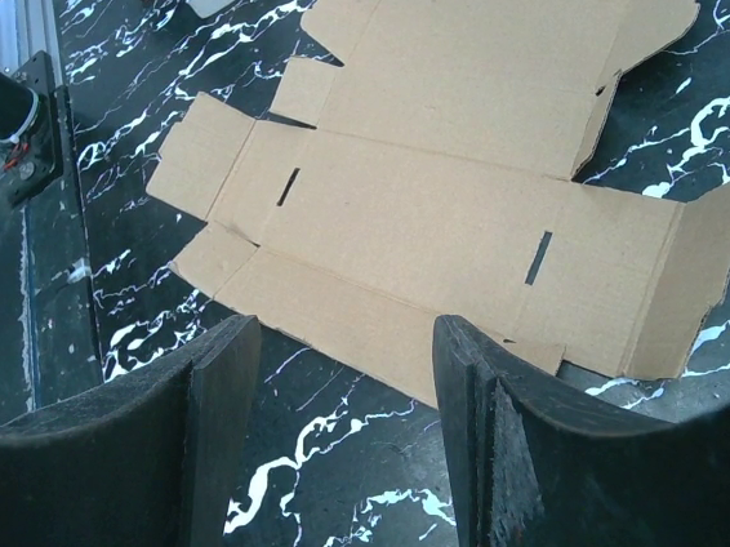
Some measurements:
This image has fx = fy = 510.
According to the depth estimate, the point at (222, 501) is 11.2 cm from the camera.
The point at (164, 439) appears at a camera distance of 7.9 cm.
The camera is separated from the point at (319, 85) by 36.1 cm.
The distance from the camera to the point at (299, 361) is 30.4 cm.
